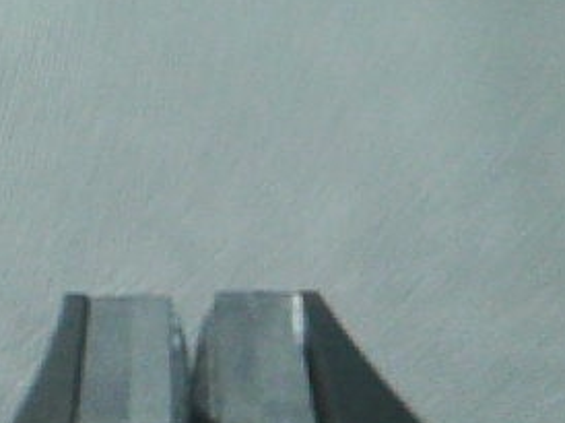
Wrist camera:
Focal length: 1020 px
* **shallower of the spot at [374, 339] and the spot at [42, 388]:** spot at [42, 388]
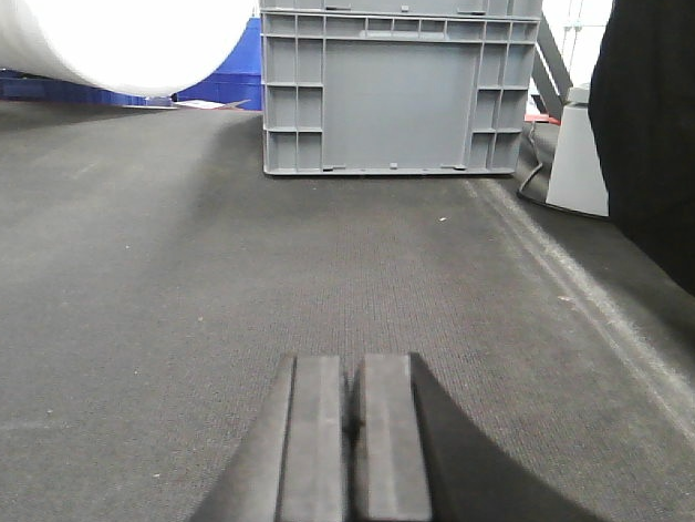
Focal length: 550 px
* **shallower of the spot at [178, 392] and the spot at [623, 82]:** spot at [178, 392]
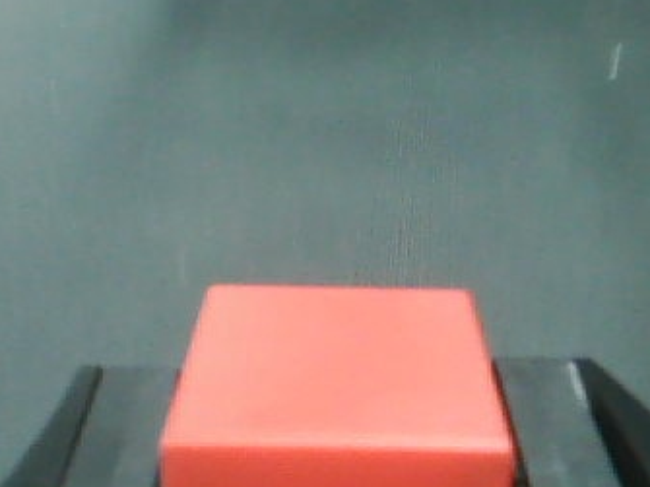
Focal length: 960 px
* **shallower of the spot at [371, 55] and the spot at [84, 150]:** spot at [84, 150]
